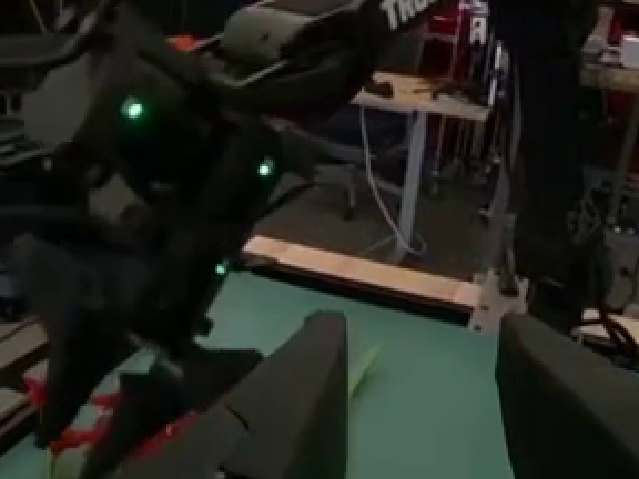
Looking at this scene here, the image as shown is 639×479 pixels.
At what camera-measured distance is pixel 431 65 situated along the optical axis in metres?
3.939

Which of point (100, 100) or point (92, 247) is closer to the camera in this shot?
point (100, 100)

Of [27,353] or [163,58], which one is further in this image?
[27,353]

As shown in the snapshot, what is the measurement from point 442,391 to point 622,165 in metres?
3.342

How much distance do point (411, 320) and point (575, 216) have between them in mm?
228

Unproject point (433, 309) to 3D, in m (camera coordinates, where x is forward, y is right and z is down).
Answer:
(0.826, 0.133, 0.081)

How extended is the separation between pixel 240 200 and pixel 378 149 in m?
3.293

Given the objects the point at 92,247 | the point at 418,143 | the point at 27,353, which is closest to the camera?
the point at 92,247

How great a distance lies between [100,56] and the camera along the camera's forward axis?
328 millimetres

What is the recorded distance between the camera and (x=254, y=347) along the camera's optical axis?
71.7cm

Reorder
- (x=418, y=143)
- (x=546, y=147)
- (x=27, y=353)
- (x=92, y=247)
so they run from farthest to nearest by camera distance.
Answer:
(x=418, y=143)
(x=27, y=353)
(x=546, y=147)
(x=92, y=247)

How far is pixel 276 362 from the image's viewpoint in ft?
0.288

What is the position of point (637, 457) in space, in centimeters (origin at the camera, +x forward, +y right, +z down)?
(6.3, 2.9, 2.0)

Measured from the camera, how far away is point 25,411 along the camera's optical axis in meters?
0.571

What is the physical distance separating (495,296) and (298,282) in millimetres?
237

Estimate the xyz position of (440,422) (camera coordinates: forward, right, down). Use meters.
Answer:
(0.622, 0.106, 0.159)

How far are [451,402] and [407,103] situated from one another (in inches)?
97.00

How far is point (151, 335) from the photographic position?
1.212ft

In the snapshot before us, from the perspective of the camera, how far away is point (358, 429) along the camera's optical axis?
1.989 ft

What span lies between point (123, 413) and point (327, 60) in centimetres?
21.2

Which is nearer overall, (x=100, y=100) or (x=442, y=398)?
(x=100, y=100)

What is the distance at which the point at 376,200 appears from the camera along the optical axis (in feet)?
12.892

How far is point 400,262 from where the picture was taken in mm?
3327
